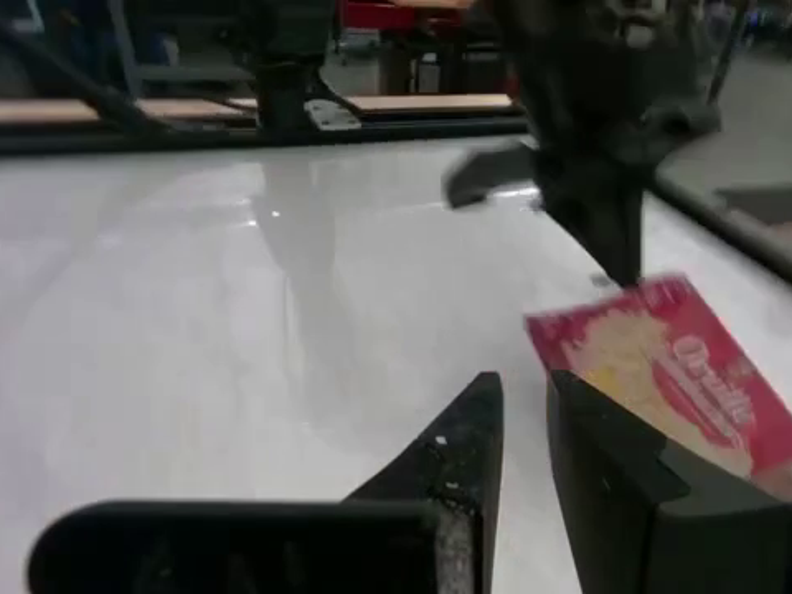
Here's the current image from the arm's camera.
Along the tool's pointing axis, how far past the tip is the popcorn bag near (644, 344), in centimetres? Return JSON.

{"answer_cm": 17.4}

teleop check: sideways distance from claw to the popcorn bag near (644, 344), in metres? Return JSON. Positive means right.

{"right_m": 0.087}

